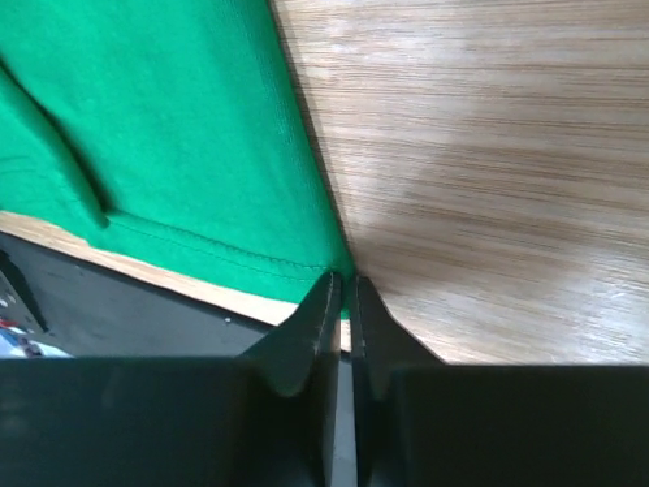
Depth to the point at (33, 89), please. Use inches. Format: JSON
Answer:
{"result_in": 7.5}
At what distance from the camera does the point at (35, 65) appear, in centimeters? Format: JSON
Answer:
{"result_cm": 17.9}
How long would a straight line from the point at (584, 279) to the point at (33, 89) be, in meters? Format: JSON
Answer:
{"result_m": 0.194}
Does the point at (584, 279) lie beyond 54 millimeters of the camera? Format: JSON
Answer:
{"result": true}
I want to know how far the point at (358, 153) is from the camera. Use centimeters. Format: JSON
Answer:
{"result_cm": 12.3}
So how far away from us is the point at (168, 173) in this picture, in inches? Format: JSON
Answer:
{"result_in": 6.7}
